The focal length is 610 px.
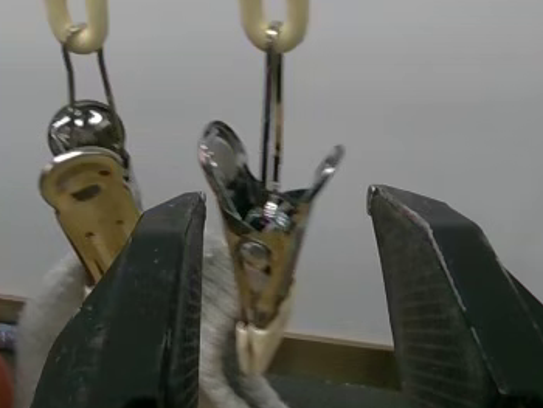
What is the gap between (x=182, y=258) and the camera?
0.259 ft

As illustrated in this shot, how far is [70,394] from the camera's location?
63mm

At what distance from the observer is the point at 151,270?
0.08 meters

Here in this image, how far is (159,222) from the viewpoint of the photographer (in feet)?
0.28

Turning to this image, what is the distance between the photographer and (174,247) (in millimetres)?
80

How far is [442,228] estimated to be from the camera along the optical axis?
84 mm

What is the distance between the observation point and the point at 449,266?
77 millimetres

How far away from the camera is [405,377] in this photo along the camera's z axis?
0.09 metres
